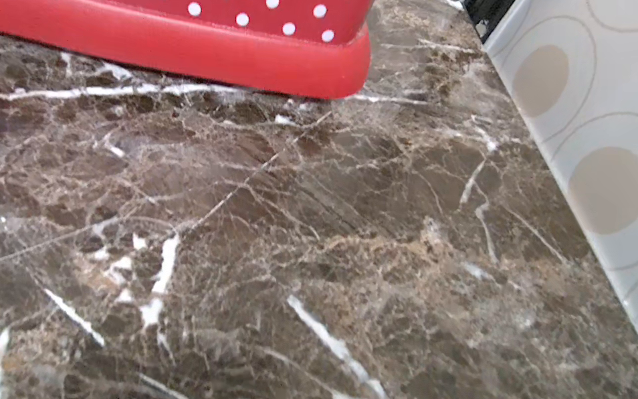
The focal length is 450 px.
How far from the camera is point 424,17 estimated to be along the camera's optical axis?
387mm

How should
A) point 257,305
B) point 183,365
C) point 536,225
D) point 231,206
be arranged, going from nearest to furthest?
point 183,365 < point 257,305 < point 231,206 < point 536,225

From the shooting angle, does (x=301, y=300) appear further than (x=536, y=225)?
No

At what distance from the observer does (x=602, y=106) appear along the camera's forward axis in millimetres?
378

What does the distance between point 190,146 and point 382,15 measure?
21.6cm

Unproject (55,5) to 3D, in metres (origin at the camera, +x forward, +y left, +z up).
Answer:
(0.194, 0.128, 0.088)

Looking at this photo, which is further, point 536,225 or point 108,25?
point 536,225

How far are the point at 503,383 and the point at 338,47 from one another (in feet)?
0.536

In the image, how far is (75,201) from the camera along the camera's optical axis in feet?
0.587

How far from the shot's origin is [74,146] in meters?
0.194

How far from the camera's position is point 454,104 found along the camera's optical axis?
32.5 centimetres

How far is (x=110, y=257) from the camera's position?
172mm

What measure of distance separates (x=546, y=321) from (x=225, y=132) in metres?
0.178

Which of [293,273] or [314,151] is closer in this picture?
[293,273]

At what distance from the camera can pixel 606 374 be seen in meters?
0.236

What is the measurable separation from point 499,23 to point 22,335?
48.3 centimetres

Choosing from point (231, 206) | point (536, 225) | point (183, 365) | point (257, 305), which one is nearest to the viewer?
point (183, 365)

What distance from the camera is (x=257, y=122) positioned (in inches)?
9.74

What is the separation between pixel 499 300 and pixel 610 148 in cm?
19.3

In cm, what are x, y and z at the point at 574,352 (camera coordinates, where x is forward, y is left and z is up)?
(23.7, -11.3, -6.5)

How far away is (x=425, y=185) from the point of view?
267 millimetres

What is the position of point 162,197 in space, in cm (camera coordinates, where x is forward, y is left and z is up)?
(19.7, 7.3, 0.1)

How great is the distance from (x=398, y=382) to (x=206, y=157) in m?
0.127
